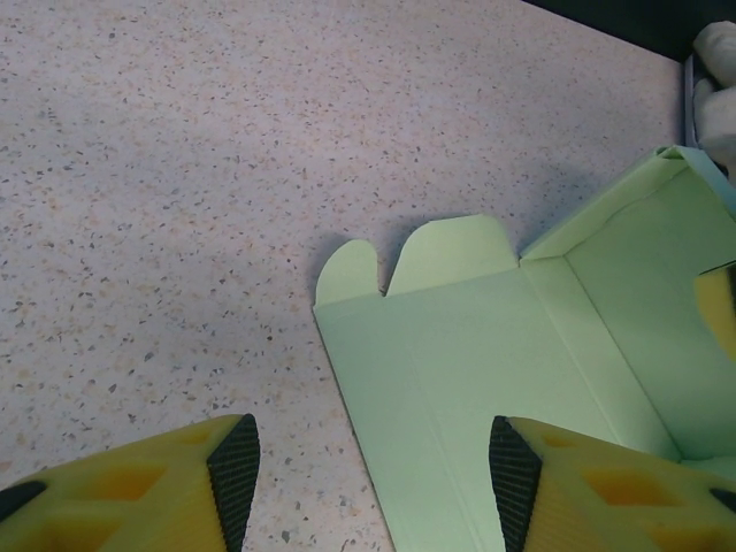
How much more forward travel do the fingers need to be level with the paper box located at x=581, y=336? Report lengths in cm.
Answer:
Around 16.4 cm forward.
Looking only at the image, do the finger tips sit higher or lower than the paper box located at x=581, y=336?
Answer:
In the image, the finger tips appear lower than the paper box located at x=581, y=336.
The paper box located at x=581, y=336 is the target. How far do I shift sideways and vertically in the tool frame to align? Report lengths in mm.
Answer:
The gripper should go 128 mm right and 87 mm down.
